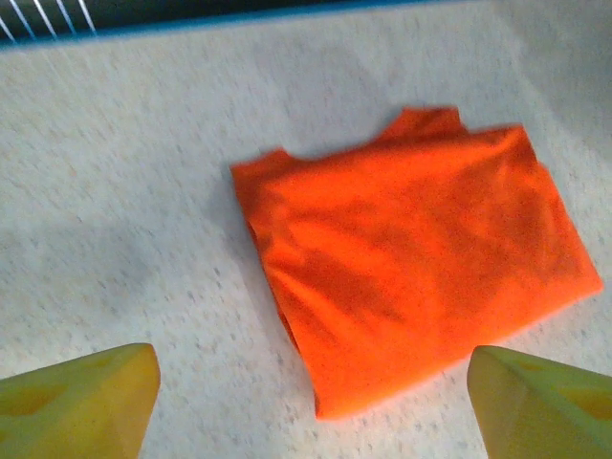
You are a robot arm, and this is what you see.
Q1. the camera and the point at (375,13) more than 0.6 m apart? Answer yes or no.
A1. no

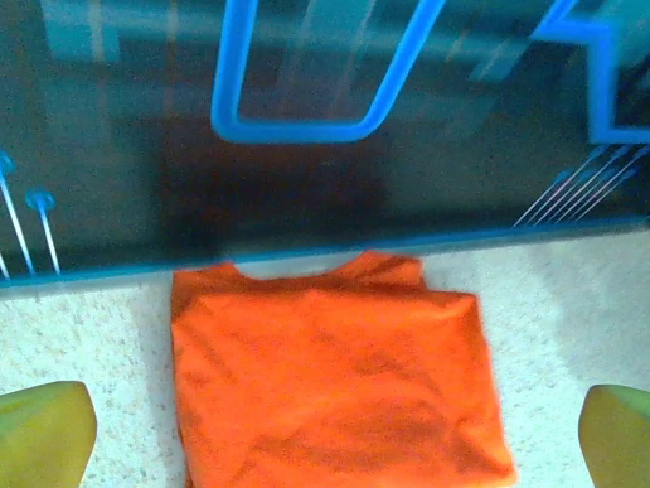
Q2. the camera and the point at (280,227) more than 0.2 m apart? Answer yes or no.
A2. yes

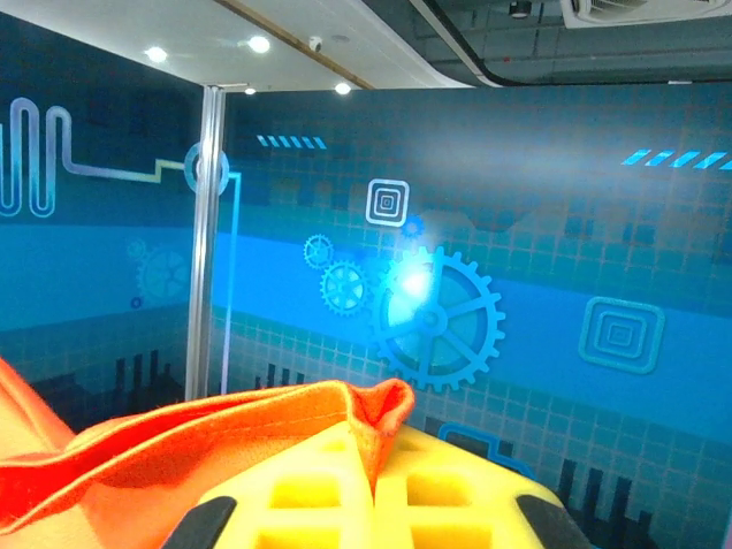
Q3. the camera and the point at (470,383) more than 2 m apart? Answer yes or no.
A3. no

